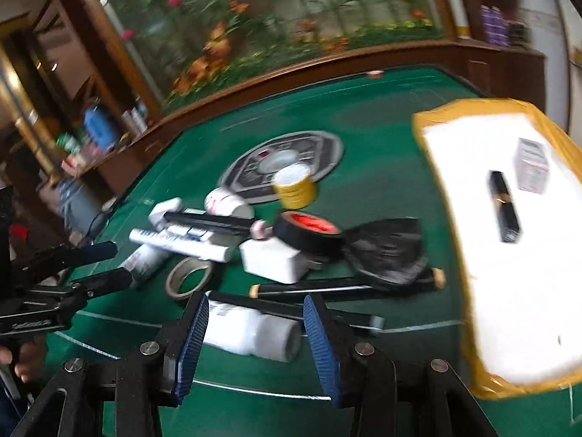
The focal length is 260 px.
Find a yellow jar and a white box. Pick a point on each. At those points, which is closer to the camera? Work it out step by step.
Yellow jar: pixel (294, 185), depth ≈ 26.5 cm
White box: pixel (273, 258), depth ≈ 19.9 cm
Depths: 19.9 < 26.5
Closer: white box
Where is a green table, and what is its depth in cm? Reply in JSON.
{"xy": [258, 418], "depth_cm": 14.3}
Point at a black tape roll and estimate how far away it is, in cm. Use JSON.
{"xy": [309, 230], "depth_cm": 18.8}
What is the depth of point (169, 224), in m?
0.291
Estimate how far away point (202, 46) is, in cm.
115.9
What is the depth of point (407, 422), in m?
0.104
